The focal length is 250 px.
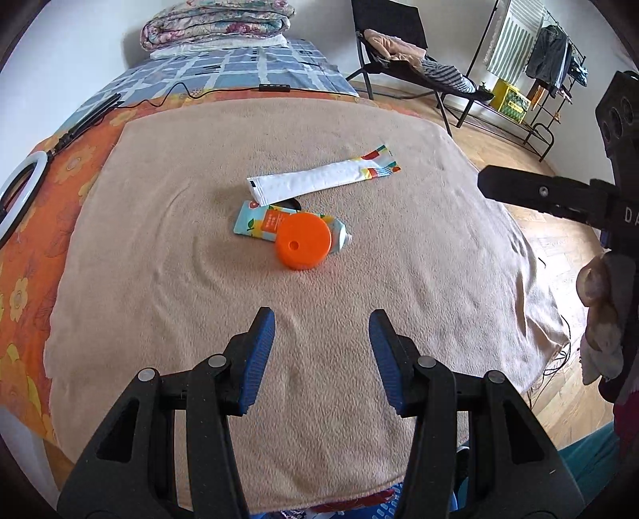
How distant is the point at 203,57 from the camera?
0.662 metres

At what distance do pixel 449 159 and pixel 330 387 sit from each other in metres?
0.418

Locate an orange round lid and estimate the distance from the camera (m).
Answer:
(304,240), 0.191 m

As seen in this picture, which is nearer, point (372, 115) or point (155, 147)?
point (155, 147)

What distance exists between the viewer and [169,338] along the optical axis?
0.496ft

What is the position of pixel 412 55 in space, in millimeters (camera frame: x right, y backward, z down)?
(466, -889, -1001)

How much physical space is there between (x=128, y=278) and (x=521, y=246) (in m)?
0.516

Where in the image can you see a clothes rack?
[550,72]

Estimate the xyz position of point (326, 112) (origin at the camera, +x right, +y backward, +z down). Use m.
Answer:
(0.010, -0.366, -0.235)

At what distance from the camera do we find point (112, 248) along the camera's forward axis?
0.579ft

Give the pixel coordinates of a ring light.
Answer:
(17,187)

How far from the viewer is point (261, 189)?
0.222 meters

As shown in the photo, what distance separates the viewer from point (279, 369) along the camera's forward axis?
16.0 centimetres

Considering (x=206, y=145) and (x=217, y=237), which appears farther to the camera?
(x=206, y=145)

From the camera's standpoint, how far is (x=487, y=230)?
29.7 centimetres

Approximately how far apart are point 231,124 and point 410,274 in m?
0.309

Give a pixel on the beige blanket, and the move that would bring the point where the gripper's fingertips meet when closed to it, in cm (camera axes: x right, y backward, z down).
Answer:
(159, 279), offset (-13.5, -4.4, -1.2)

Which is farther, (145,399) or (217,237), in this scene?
(217,237)

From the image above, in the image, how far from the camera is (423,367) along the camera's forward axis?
7.0 centimetres

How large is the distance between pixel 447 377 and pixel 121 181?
0.351m

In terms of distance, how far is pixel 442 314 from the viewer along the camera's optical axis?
20.6 centimetres
